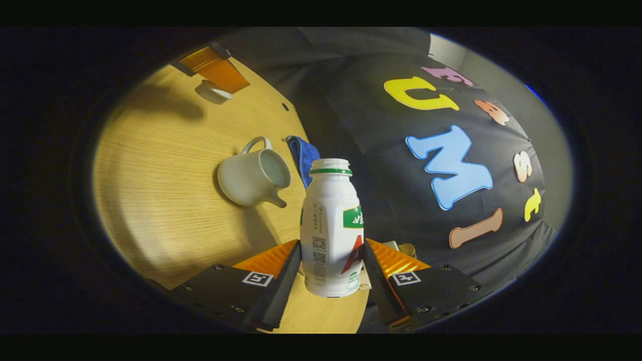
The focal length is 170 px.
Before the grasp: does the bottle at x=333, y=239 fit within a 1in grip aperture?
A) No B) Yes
A)
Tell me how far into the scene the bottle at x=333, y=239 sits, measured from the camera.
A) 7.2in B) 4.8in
B)
